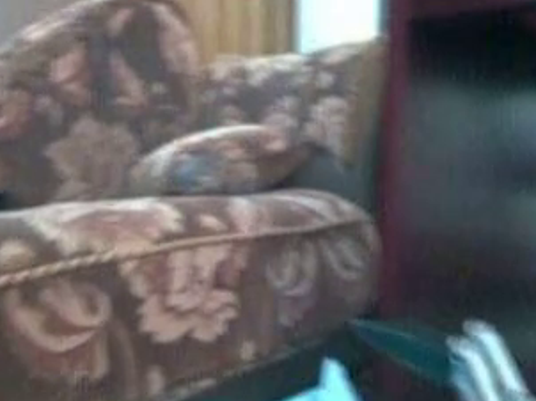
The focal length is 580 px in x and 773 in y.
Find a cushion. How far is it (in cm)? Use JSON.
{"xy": [233, 160], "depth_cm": 120.4}
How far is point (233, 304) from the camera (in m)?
0.93
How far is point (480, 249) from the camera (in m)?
0.87
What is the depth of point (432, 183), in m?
0.76
